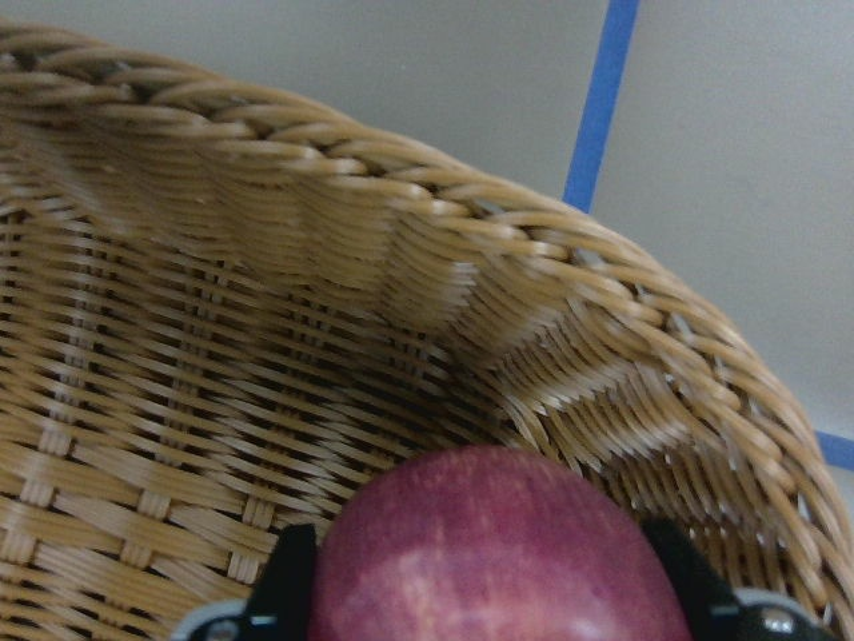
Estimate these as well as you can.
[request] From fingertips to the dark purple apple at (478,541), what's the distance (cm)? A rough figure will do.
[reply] 5 cm.
